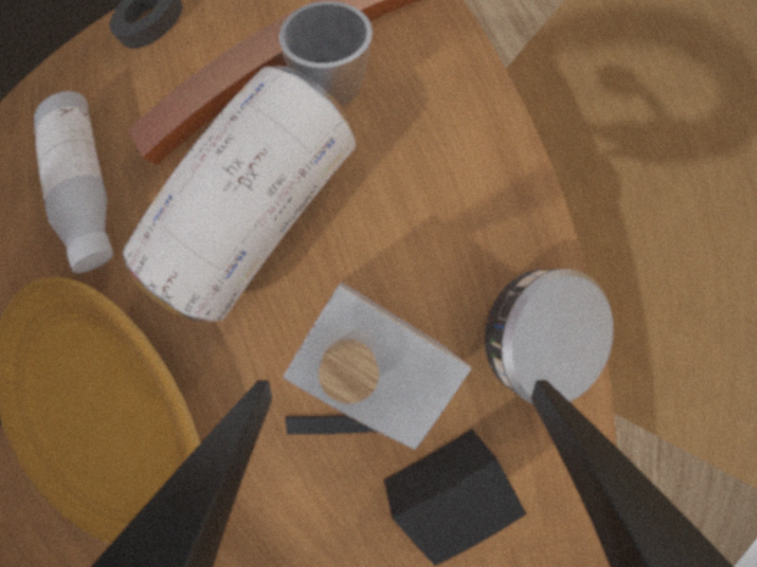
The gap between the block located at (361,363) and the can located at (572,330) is 1.1 inches.
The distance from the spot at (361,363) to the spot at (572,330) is 5.1 inches.
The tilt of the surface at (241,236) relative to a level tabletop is 45 deg.
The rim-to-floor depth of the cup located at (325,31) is 2.0 inches.
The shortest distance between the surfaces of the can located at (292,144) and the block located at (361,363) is 1.5 inches.
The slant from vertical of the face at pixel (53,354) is 90 deg.
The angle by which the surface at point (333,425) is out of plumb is 88 deg.
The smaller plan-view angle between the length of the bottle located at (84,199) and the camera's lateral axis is 64 deg.
